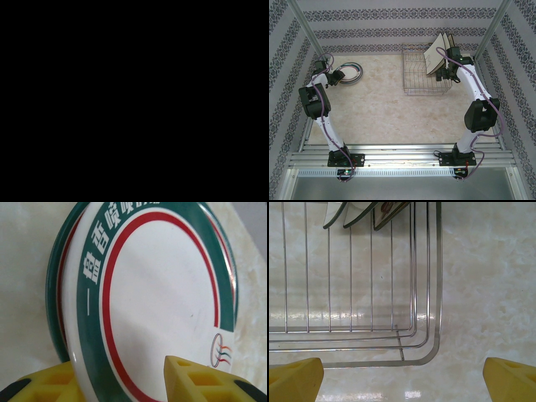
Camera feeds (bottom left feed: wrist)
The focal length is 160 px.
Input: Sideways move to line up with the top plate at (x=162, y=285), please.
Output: right: 0.9 inches
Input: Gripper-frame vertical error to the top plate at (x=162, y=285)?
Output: up: 1.1 inches
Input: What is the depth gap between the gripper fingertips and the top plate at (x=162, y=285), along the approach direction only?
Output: around 2.0 inches
